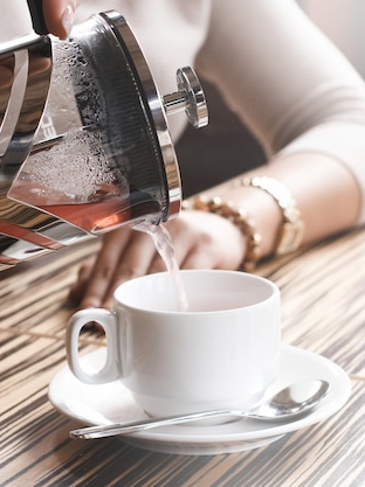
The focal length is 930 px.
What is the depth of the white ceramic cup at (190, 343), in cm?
58.0
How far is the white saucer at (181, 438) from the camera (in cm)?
60.4
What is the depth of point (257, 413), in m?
0.579
